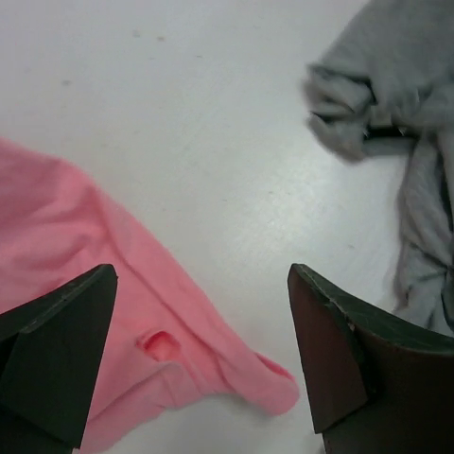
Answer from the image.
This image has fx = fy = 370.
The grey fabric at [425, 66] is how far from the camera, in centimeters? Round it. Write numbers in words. Twenty-eight centimetres
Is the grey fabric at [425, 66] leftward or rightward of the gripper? Right
